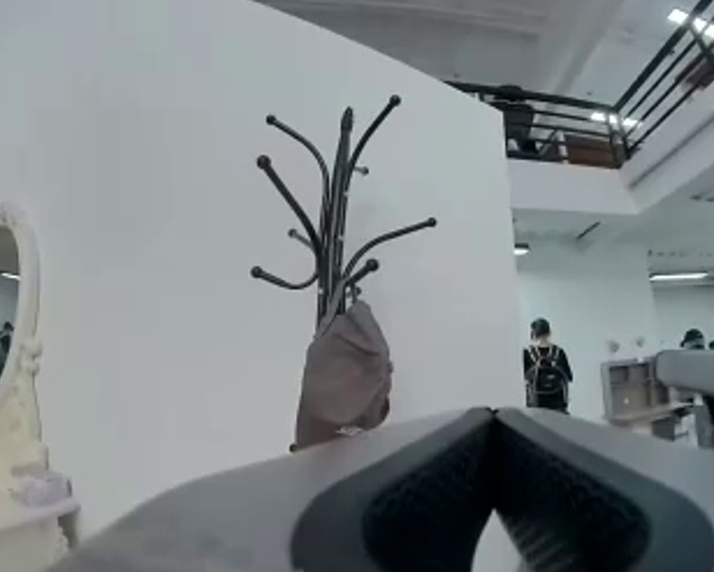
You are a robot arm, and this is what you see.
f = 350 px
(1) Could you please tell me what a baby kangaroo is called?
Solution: A baby kangaroo is called a joey.
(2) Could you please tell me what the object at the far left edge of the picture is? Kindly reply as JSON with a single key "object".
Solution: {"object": "mirror with an ornate cream frame"}
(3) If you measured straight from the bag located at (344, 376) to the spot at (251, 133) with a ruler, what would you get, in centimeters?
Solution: 85.8
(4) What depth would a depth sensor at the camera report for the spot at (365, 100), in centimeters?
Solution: 104.8
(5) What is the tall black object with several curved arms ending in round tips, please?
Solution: It is a coat rack.
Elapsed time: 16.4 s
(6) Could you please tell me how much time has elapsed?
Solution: 16.4 seconds
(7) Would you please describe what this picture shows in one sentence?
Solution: A gripper is in the foreground of a bright indoor space with a white wall, a black coat rack holding a grayish-brown item, an ornate mirror at the left, and a person wearing a backpack in the background.
